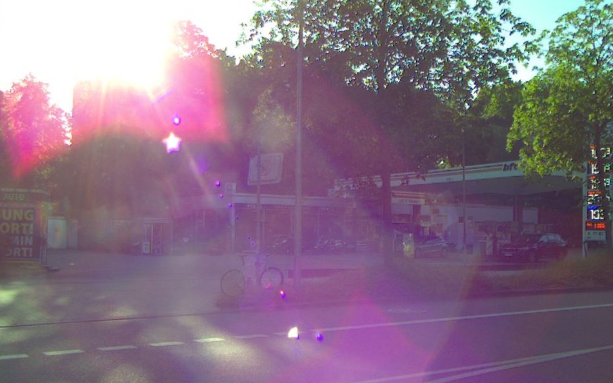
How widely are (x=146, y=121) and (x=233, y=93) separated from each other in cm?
956

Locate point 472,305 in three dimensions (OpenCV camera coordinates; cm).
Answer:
(339, 228, 1352)

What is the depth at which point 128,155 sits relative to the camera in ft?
179

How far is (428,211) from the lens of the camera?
2255 inches

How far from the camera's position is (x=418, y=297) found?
1520 cm

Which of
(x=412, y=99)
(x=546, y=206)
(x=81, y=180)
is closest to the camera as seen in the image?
(x=412, y=99)

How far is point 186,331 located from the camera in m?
9.24

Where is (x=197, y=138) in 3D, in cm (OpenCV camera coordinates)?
(-1025, -474, 5843)

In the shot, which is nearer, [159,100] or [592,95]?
[592,95]

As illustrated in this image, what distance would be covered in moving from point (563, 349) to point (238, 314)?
18.0 ft

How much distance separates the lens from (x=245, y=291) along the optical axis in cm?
1323

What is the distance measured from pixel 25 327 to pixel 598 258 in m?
18.9

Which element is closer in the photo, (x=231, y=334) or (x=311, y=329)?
(x=231, y=334)

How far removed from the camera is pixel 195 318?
34.8 ft

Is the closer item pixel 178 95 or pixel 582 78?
pixel 582 78

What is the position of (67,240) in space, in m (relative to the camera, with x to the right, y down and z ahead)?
(-19.72, 3.81, 50.46)

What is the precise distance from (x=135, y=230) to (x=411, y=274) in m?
26.4

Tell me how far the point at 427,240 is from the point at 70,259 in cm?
2354

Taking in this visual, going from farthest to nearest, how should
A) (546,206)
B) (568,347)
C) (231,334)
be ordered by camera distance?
1. (546,206)
2. (231,334)
3. (568,347)

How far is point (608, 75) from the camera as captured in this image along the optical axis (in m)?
20.3

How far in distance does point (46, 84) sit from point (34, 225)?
30.3 m

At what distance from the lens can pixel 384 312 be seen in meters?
11.9

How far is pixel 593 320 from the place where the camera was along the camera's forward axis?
1104 centimetres
